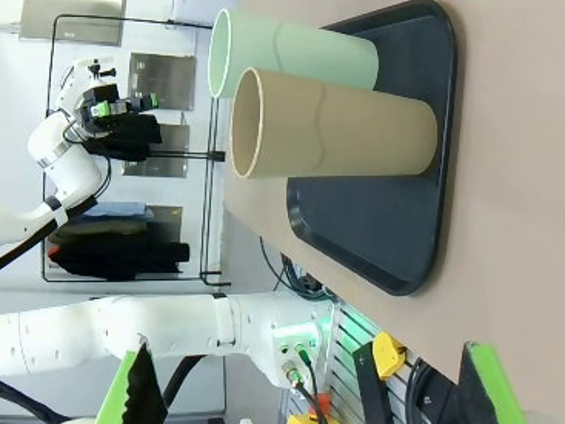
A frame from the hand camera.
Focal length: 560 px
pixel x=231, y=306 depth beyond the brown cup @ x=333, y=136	0.56 m
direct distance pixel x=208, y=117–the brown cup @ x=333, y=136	4.00 m
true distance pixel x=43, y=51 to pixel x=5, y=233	3.40 m
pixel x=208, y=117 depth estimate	4.31 m
